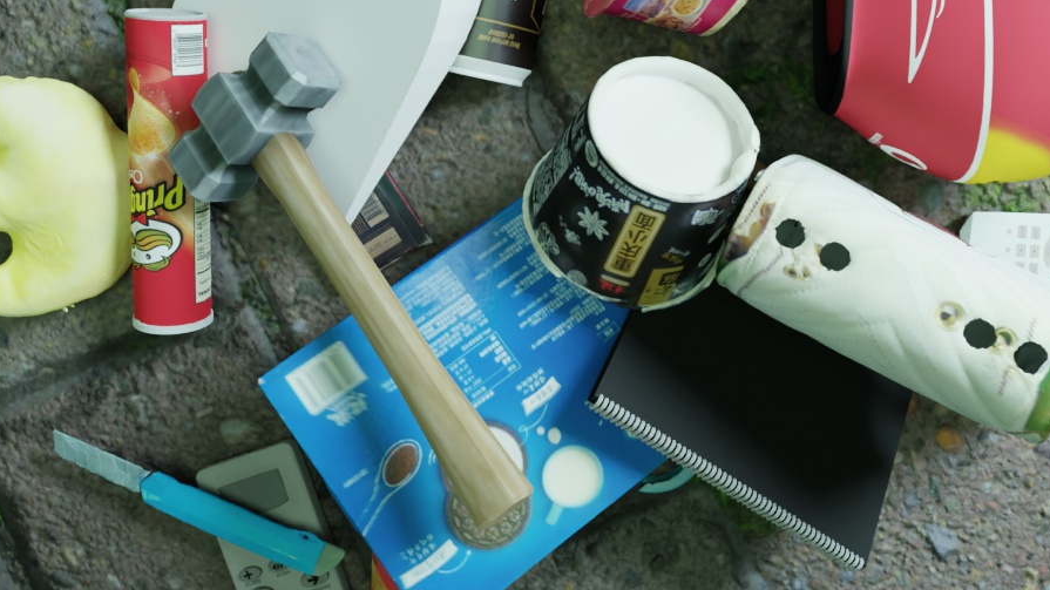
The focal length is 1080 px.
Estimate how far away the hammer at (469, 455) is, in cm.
64.7
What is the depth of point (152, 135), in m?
0.703
